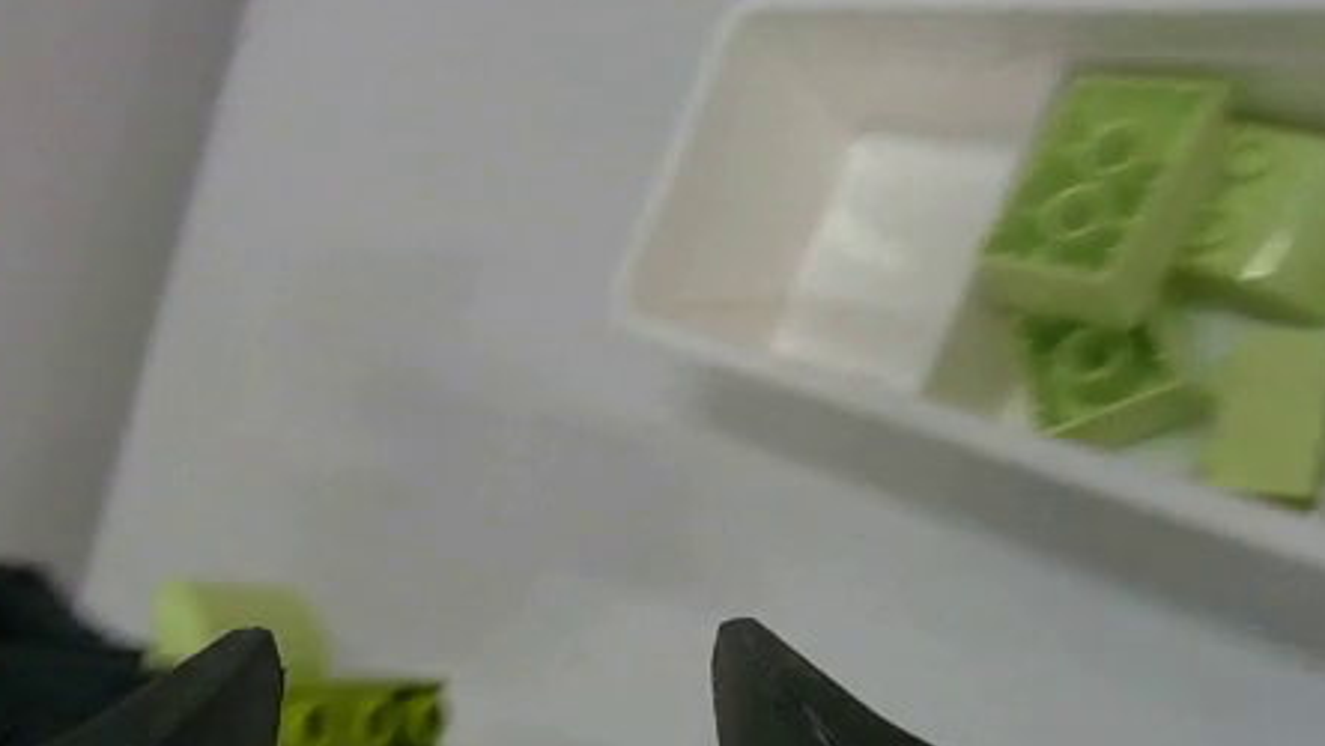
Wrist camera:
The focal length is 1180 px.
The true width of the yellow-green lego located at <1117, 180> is 3.7 cm.
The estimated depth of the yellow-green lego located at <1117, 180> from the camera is 23.9 cm.
